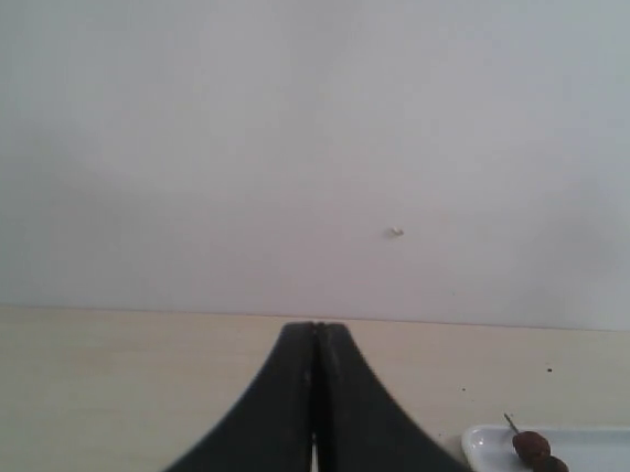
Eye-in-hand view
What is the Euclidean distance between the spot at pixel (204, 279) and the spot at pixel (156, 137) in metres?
0.187 m

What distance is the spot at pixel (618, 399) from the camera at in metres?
0.587 m

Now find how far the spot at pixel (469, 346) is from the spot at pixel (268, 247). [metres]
0.278 m

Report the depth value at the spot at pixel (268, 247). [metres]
0.681 m

